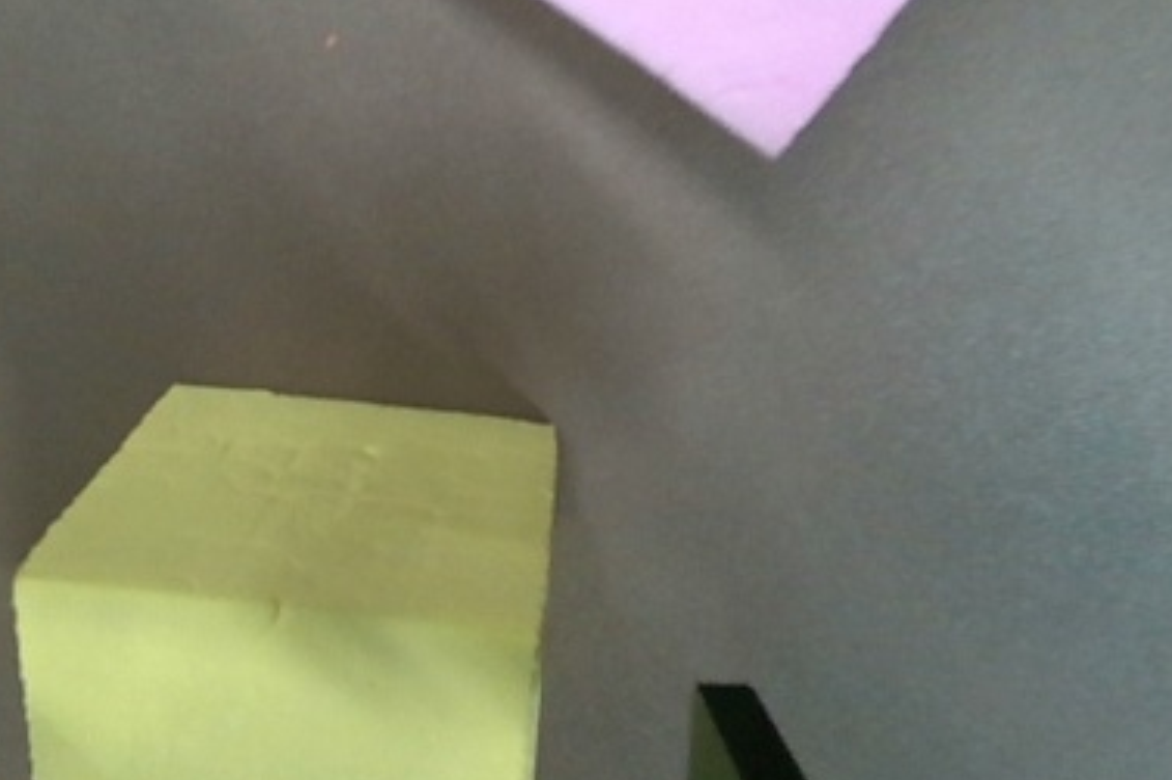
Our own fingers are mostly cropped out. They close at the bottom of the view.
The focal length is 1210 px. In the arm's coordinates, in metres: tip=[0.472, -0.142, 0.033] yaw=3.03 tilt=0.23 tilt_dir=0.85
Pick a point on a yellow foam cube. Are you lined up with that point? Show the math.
Yellow foam cube: pixel (287, 706)
Spot straight below the gripper: (338, 744)
Error right in the picture ≈ -0.002 m
Error up in the picture ≈ 0.019 m
Picture right, in the arm's axes = (cos(yaw), sin(yaw)) = (cos(3.03), sin(3.03)) = (-0.994, 0.111)
Picture up, in the arm's axes = (-sin(yaw), cos(yaw)) = (-0.111, -0.994)
Move = error right · picture right + error up · picture up = -0.002 · (-0.994, 0.111) + 0.019 · (-0.111, -0.994) = (0.000, -0.019) m
New position = tip + move = (0.472, -0.142) + (0.000, -0.019) = (0.472, -0.161) m
Length of the move = √(0.000² + (-0.019)²) = 0.019 m
Lined up (within 0.02 m)? 0.019 < 0.02, so yes
